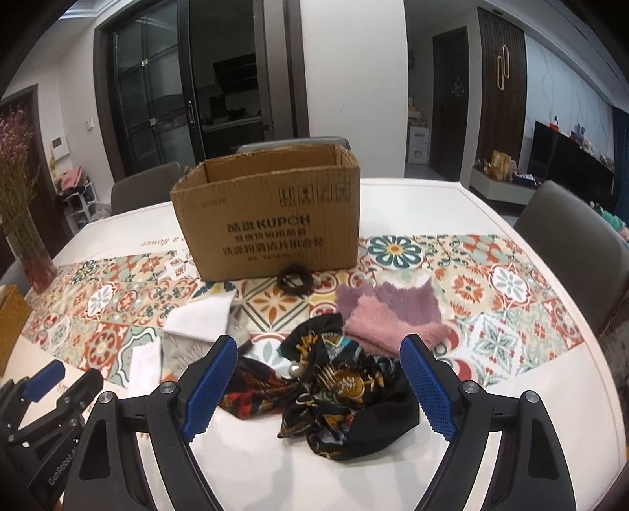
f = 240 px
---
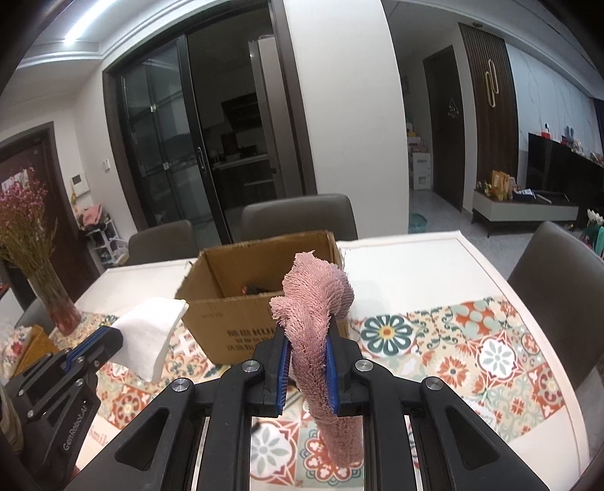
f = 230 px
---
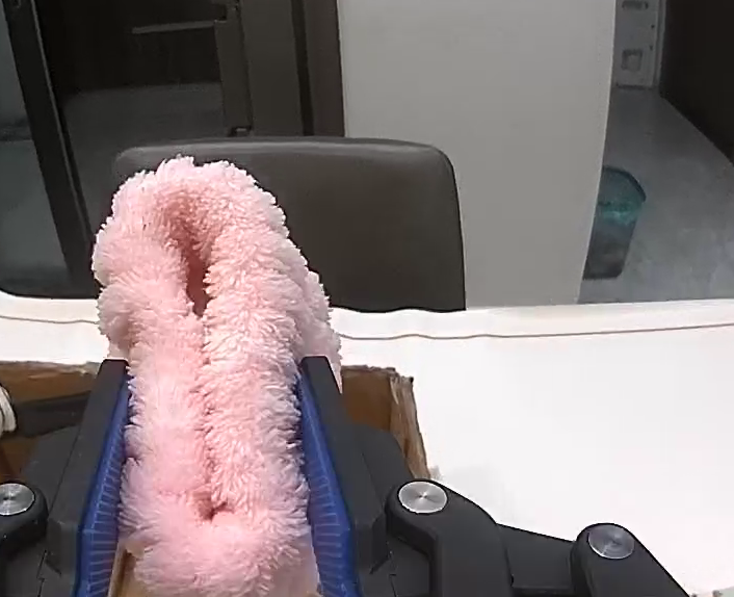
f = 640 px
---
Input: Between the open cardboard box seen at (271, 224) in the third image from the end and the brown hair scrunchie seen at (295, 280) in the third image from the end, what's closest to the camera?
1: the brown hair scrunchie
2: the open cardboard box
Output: 2
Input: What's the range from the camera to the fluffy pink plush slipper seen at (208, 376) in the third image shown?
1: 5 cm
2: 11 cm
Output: 2
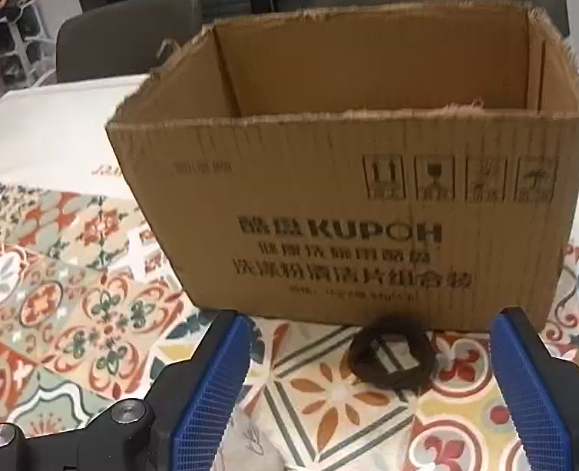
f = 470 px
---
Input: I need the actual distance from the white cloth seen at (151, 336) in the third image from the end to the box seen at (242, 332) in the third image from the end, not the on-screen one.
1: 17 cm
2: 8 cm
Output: 1
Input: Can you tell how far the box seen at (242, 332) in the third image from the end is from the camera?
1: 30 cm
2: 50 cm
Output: 1
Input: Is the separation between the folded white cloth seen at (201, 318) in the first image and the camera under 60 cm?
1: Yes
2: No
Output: 1
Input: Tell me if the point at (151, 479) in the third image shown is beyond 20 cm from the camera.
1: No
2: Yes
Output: 1
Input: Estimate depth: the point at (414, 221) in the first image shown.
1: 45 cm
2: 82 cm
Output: 1
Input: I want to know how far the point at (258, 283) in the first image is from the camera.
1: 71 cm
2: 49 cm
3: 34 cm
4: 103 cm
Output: 3
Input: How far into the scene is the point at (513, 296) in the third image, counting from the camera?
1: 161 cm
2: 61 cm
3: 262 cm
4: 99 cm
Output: 1
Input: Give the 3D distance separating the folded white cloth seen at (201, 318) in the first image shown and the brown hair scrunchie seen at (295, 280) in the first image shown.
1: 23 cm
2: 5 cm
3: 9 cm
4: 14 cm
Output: 4
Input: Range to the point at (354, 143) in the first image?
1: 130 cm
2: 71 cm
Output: 1
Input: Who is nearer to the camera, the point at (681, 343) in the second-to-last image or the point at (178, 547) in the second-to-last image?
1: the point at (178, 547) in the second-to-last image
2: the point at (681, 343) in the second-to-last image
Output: 1
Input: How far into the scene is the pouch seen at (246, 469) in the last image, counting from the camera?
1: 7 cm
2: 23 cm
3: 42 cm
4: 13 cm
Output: 2
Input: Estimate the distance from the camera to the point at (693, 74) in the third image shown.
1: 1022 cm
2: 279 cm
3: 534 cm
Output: 2
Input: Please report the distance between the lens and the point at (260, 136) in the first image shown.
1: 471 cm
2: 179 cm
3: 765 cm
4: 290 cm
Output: 4
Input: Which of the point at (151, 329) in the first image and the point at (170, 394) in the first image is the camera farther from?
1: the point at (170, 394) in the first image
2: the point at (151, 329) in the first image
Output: 2
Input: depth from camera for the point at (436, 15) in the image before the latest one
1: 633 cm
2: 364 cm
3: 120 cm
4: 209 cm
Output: 3
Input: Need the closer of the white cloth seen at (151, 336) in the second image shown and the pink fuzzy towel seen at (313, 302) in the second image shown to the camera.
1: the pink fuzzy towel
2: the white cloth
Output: 1
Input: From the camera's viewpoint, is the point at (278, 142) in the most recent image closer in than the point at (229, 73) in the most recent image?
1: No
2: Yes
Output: 2
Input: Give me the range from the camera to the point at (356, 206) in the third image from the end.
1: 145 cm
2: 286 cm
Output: 1
